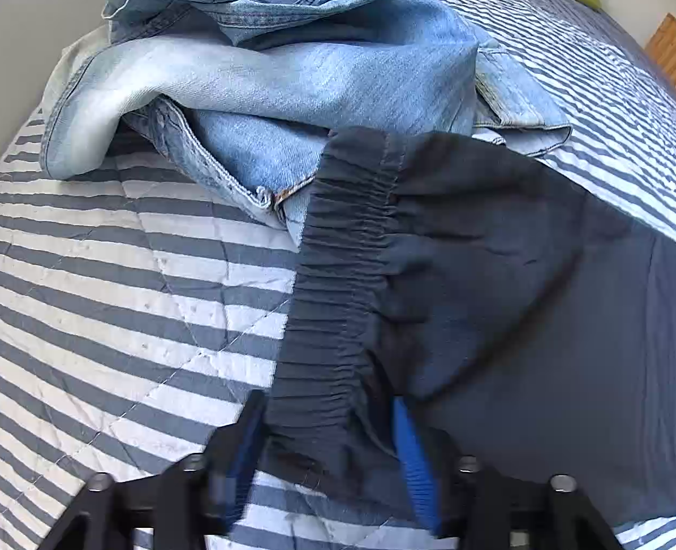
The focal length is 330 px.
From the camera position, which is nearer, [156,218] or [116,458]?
[116,458]

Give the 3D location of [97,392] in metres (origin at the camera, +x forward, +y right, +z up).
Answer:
(0.152, -0.148, -0.068)

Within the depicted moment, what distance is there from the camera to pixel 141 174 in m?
0.203

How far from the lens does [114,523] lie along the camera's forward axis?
0.155 feet

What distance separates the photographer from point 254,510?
0.137 meters

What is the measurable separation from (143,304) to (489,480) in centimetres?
19.3

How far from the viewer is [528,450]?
5.71 inches

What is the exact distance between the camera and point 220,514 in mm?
59

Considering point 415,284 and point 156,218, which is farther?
point 156,218

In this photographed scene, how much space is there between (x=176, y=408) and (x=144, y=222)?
0.400 feet

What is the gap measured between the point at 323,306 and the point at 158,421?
0.119m

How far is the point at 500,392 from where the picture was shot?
0.152 m

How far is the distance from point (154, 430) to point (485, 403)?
0.599ft

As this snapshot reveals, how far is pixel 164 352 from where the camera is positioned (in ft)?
0.537

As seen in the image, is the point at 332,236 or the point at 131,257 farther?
the point at 131,257

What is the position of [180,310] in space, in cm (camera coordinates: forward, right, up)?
(17.2, -9.0, -1.9)

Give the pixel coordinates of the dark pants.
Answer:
(517, 278)

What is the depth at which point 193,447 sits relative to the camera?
5.79 inches
